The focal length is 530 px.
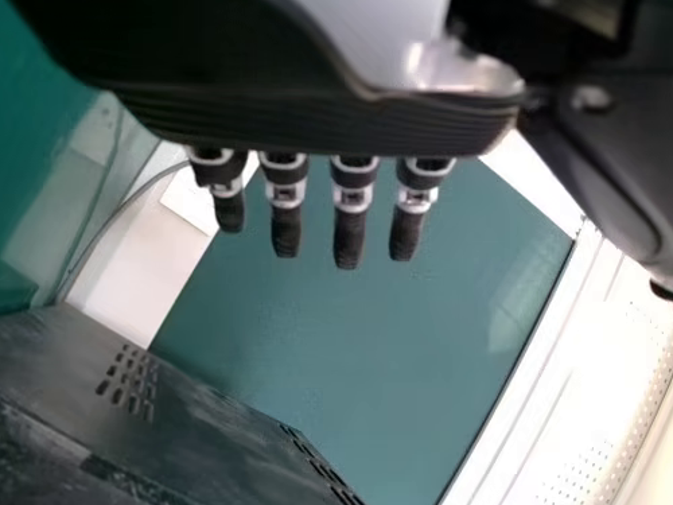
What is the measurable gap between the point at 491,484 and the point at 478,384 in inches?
4.85

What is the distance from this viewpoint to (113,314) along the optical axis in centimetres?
43.5

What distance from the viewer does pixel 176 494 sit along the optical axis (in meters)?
0.151

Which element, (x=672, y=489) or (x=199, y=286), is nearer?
(x=199, y=286)

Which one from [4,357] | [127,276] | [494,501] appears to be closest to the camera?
[4,357]

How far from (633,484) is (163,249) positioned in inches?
28.71

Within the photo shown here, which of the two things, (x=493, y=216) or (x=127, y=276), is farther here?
(x=493, y=216)

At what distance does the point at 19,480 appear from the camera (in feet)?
0.350

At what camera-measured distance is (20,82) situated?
0.141m

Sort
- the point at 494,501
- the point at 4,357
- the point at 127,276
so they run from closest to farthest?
the point at 4,357, the point at 127,276, the point at 494,501

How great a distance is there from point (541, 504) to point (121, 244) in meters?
0.590

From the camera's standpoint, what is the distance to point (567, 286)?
651 mm

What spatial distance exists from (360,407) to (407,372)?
2.56 inches

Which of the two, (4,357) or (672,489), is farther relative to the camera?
(672,489)

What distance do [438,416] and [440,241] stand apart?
7.76 inches

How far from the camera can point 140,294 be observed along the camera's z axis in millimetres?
446

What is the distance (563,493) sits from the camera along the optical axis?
62.6 centimetres

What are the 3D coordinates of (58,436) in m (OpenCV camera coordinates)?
(-0.083, 0.055, 0.138)

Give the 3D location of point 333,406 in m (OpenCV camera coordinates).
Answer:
(-0.003, 0.156, 0.523)

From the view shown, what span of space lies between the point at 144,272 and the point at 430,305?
304 millimetres

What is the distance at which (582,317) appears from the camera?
662 millimetres

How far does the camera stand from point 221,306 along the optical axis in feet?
1.596

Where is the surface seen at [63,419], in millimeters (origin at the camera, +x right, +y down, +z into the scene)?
(-89, 55, 153)
